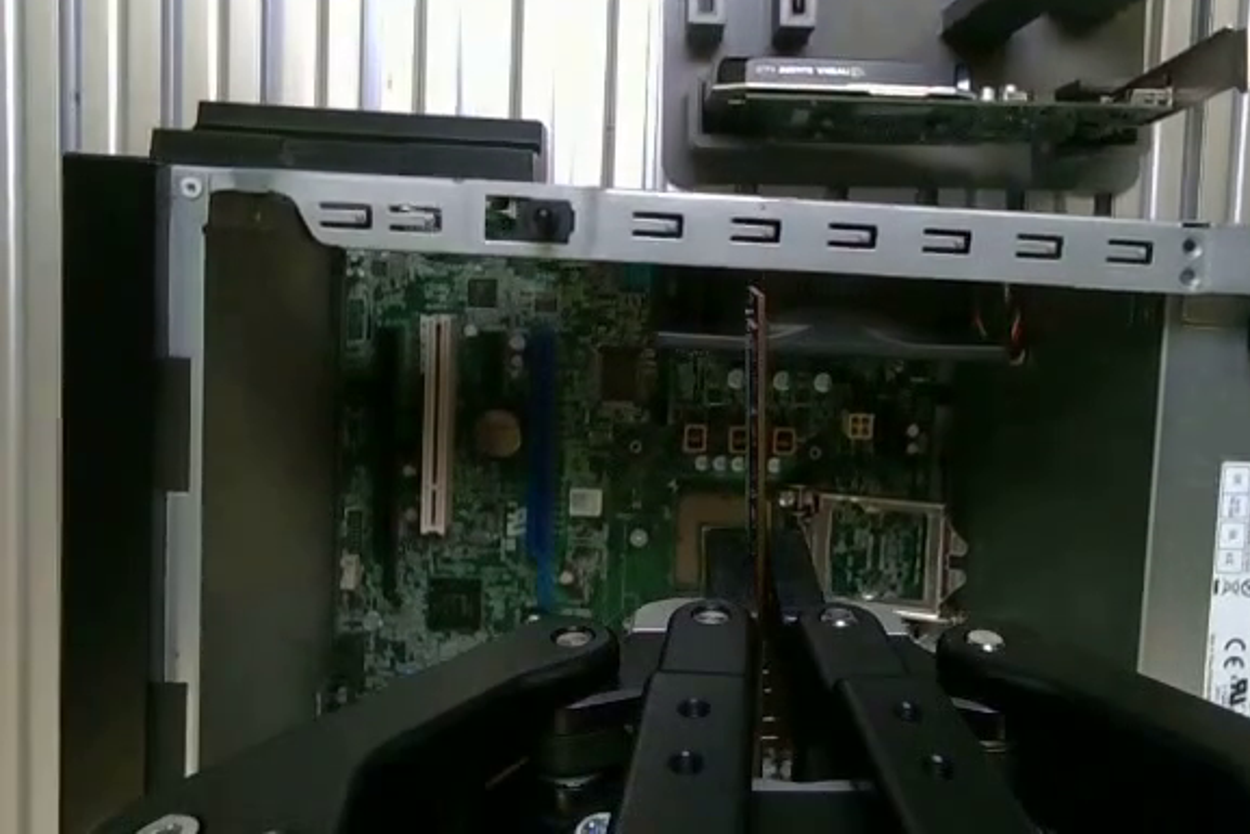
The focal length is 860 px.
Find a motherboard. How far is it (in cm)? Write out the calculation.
Position in the image: (547, 453)
Edge pixels: (340, 479), (938, 502)
Size in the image = sqrt((938 - 340)^2 + (502 - 479)^2) = 598 px
Physical size ≈ 24.9 cm
Distance from the camera = focal length * physical size / size in the image = 860 * 24.9 / 598 = 35.8 cm
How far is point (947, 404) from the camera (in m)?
0.36
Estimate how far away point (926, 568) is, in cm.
34.7
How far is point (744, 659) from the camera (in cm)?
10.5
